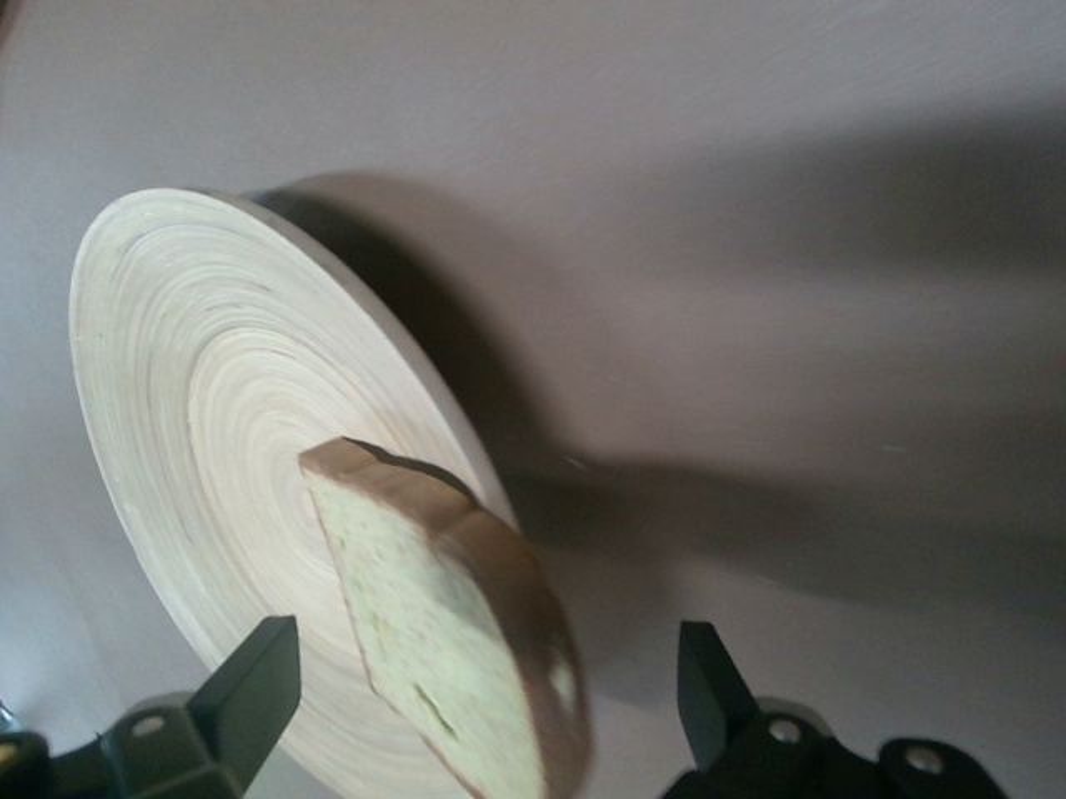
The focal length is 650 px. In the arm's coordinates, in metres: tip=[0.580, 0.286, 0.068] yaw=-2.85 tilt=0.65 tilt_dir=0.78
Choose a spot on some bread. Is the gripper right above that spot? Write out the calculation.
Bread: pixel (440, 625)
Spot straight below the gripper: (500, 631)
Gap right in the picture ≈ -0.030 m
Gap up in the picture ≈ -0.020 m
Picture right, in the arm's axes = (cos(yaw), sin(yaw)) = (cos(-2.85), sin(-2.85)) = (-0.958, -0.287)
Picture up, in the arm's axes = (-sin(yaw), cos(yaw)) = (0.287, -0.958)
Move = gap right × picture right + gap up × picture up = -0.030 × (-0.958, -0.287) + (-0.020) × (0.287, -0.958) = (0.023, 0.028) m
Target = tip + move = (0.580, 0.286) + (0.023, 0.028) = (0.603, 0.314) m
Distance to move = √(0.023² + 0.028²) = 0.036 m
Lined up (within 0.02 m)? 0.036 ≥ 0.02, so no
